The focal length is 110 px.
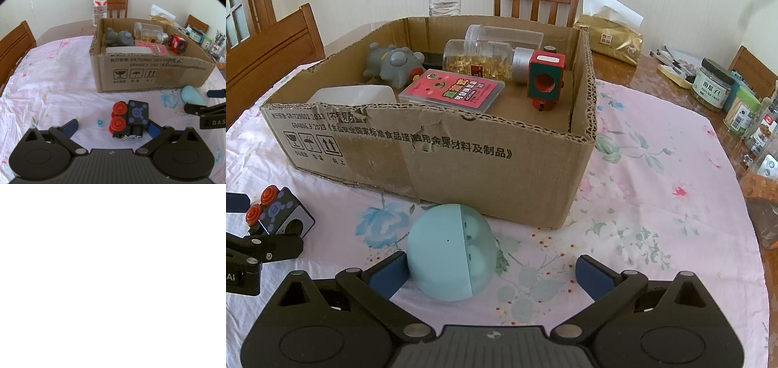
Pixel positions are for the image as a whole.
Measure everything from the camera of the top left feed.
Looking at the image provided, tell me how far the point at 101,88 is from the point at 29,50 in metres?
0.379

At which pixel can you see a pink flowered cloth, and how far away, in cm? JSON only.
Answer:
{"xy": [49, 79], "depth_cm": 19.6}

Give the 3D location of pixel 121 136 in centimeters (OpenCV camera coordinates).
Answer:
(1.2, 5.2, 12.6)

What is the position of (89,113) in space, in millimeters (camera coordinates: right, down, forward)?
(-34, 28, 158)

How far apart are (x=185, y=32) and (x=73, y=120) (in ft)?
2.246

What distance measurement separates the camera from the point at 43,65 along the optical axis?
230 mm

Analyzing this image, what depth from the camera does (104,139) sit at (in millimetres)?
135

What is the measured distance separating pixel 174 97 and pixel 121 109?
0.116 m

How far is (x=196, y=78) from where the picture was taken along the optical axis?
15.9 centimetres

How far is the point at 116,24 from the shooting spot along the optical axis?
0.935 ft

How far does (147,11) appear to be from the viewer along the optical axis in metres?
0.911

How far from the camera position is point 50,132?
0.078 metres

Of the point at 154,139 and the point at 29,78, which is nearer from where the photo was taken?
the point at 154,139

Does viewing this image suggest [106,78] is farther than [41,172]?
Yes

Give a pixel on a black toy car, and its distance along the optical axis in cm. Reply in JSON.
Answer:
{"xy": [130, 121], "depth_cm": 12.0}

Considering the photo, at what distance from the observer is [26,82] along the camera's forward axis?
195 mm

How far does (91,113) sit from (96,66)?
72 millimetres

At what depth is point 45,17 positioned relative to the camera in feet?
2.582

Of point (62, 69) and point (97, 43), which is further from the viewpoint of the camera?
point (62, 69)
